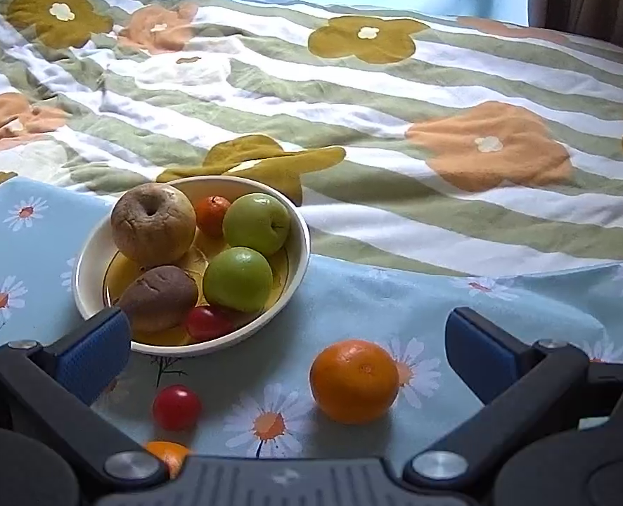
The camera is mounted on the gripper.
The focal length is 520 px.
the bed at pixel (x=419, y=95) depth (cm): 97.2
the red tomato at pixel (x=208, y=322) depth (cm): 37.3
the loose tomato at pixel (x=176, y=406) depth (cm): 33.4
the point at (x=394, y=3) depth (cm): 149.6
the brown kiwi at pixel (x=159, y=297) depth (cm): 38.0
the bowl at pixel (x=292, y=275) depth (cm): 41.1
